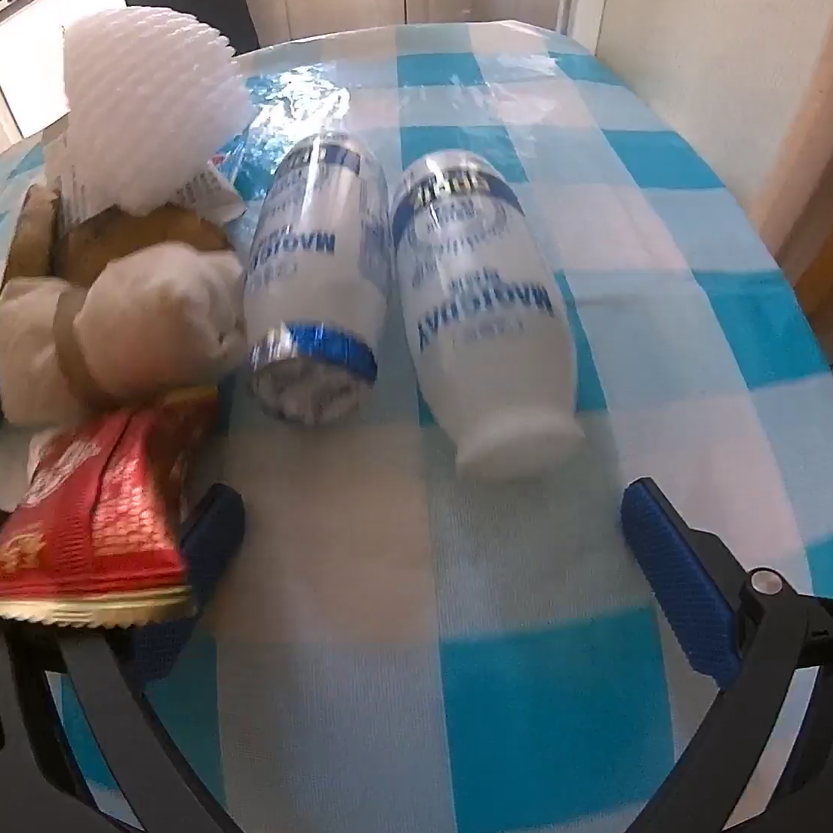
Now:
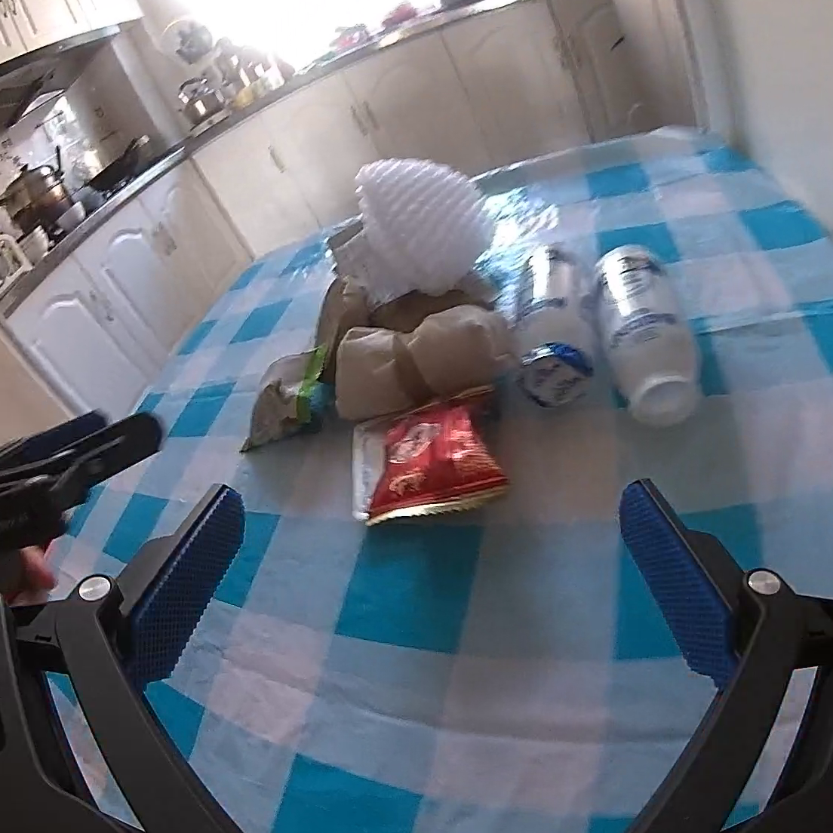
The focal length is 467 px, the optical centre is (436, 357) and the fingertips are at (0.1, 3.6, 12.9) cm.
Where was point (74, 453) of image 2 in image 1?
out of view
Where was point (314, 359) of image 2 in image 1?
out of view
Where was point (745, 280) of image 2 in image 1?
[621, 225]
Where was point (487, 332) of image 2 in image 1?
[196, 302]
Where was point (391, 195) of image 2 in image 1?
[93, 52]
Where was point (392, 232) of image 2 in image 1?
[80, 114]
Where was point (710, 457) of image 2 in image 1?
[583, 526]
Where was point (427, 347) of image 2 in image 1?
[99, 328]
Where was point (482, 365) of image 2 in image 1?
[183, 360]
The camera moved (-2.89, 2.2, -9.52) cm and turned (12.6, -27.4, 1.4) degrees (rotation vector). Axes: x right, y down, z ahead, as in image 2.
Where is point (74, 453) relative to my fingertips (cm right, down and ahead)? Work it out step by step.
In image 1: out of view, so can't triangulate
Depth ≈ 13.0 cm
Right of the camera ≈ -13.3 cm
Down from the camera ≈ 3.5 cm
From the fingertips = (right, down, depth) − fingertips = (-13.3, 3.5, 13.0) − (0.1, 3.6, 12.9) = (-13.4, -0.1, 0.1) cm
Is that point where the fingertips would close? no
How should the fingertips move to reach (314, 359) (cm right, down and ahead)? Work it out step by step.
In image 1: out of view, so can't triangulate
Depth ≈ 26.7 cm
Right of the camera ≈ -7.2 cm
Down from the camera ≈ 0.1 cm
From the fingertips = (right, down, depth) − fingertips = (-7.2, 0.1, 26.7) − (0.1, 3.6, 12.9) = (-7.3, -3.5, 13.8) cm
Is that point where the fingertips would close? no
